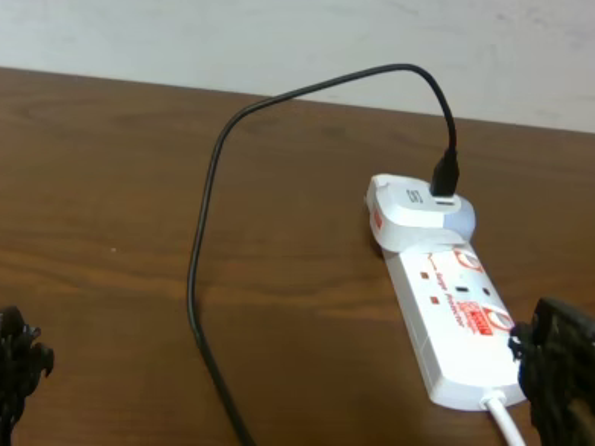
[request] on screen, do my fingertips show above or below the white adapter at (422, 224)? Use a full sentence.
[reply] The fingertips appear below the white adapter at (422, 224) in the 2D image.
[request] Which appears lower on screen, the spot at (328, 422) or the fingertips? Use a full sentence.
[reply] In the picture, the spot at (328, 422) appears lower than the fingertips.
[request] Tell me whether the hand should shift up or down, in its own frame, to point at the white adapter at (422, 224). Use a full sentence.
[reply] In the gripper's frame, pointing straight at the white adapter at (422, 224) requires the gripper to move down.
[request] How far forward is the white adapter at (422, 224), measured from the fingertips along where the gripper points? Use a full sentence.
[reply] In the gripper's forward direction, the gap from the tips to the white adapter at (422, 224) measures 22.2 centimeters.
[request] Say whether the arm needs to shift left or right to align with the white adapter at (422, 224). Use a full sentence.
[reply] The side of the gripper that the white adapter at (422, 224) is on is the right.
